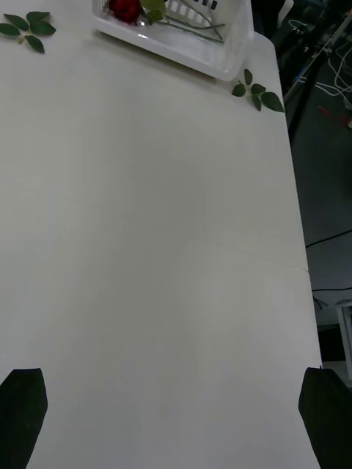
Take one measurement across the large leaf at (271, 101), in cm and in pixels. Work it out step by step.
True span ~ 7.0 cm
Endpoints: (263, 93), (282, 112)
Apparent span = sqrt((282 - 263)**2 + (112 - 93)**2) = 27 px
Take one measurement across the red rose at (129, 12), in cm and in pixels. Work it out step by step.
True span ~ 6.1 cm
Endpoints: (113, 12), (139, 12)
Apparent span = 139 - 113 = 26 px
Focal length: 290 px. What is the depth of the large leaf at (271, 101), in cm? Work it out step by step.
Depth = focal length * true span / apparent span = 290 * 7.0 / 27 = 75.2 cm
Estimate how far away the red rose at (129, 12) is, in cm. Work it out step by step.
Depth = focal length * true span / apparent span = 290 * 6.1 / 26 = 68.0 cm
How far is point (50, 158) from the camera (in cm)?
43.3
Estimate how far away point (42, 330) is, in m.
0.316
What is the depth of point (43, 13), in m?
0.604
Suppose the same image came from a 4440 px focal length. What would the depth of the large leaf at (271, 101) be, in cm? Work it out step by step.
Depth = focal length * true span / apparent span = 4440 * 7.0 / 27 = 1151.1 cm
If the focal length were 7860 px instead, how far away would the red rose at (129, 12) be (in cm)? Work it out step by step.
Depth = focal length * true span / apparent span = 7860 * 6.1 / 26 = 1844.1 cm
